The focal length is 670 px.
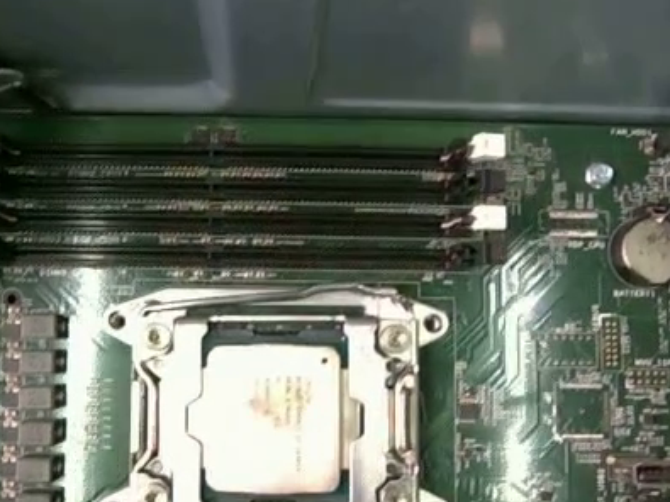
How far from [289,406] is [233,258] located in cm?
4.7

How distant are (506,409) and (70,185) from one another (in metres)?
0.147

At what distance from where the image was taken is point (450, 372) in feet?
0.665

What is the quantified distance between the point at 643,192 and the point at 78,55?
0.172m

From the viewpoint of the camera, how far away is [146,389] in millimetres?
188

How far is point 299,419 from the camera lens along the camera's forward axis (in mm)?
188

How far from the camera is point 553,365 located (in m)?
0.206

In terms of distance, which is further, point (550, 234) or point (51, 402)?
point (550, 234)

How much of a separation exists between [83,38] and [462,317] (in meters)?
0.131

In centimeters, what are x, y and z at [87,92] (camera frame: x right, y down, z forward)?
(-7.4, -4.7, 19.8)

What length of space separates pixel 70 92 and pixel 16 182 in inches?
1.23

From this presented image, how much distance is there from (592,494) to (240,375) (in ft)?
0.366

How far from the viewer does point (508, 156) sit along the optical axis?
0.704 ft

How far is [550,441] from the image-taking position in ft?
0.665

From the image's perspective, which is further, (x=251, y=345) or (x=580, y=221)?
(x=580, y=221)

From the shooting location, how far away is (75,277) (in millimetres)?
195

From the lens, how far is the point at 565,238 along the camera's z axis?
0.697 feet

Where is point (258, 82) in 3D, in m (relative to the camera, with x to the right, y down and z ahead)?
(-0.021, -0.046, 0.188)

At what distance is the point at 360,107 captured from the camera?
0.673 feet

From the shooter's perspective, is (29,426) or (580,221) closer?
(29,426)

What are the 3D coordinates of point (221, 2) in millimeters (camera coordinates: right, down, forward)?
(-25, -54, 149)
